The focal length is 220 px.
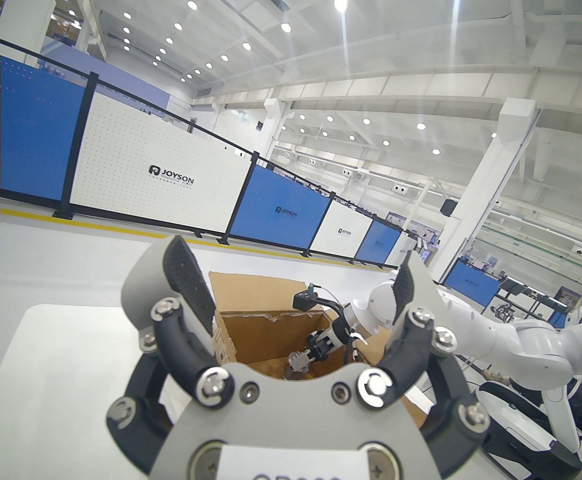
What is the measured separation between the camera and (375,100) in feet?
24.66

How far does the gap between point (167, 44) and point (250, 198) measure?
33.708 ft

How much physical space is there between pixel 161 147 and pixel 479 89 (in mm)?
7448

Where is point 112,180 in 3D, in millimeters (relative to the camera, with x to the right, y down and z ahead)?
(-1655, -536, 1872)

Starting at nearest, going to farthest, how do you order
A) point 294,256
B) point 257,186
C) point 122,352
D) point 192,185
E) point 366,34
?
point 122,352, point 192,185, point 257,186, point 294,256, point 366,34

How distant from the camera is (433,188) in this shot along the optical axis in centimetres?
786.5

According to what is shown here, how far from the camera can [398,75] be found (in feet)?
21.46

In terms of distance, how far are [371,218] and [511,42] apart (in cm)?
536.9

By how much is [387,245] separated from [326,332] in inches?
203.74

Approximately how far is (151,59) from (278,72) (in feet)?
18.69

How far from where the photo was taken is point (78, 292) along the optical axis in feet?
3.88

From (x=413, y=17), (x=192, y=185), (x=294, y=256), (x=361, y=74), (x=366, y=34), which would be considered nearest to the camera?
(x=192, y=185)

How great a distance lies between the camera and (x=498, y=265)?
7675 millimetres

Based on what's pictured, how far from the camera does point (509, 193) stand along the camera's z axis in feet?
22.53

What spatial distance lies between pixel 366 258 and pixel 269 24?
8046 millimetres

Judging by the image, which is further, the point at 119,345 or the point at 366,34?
the point at 366,34

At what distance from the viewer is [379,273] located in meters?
4.85

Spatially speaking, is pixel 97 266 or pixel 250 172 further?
pixel 250 172

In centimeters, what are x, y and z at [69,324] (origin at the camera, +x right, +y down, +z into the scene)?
(-47.2, 17.5, 41.7)

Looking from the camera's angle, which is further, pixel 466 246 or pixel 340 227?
pixel 466 246

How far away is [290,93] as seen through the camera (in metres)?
8.92

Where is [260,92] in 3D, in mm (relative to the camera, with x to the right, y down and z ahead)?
(-1546, -6280, 9027)

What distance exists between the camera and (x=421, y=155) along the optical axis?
26.614ft
